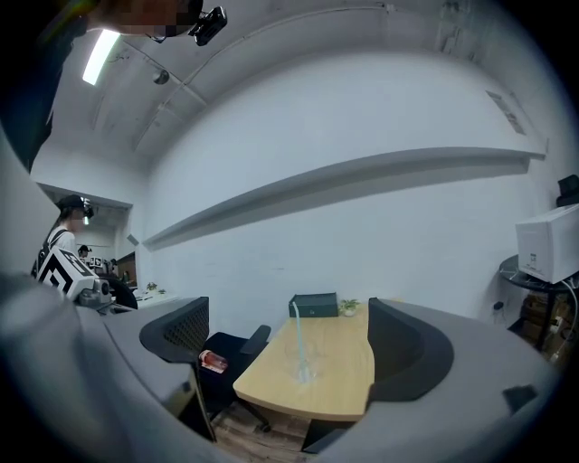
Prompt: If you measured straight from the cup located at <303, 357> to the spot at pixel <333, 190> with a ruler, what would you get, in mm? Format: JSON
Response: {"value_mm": 816}

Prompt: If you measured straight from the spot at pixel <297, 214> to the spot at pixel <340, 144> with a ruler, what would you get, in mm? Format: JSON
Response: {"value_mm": 477}

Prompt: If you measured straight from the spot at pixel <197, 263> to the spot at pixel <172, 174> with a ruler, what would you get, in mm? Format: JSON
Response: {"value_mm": 1105}

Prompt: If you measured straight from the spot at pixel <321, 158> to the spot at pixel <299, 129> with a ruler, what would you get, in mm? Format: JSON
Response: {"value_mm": 271}

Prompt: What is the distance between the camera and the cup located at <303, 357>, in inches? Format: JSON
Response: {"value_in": 13.6}

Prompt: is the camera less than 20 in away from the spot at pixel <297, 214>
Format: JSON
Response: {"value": false}

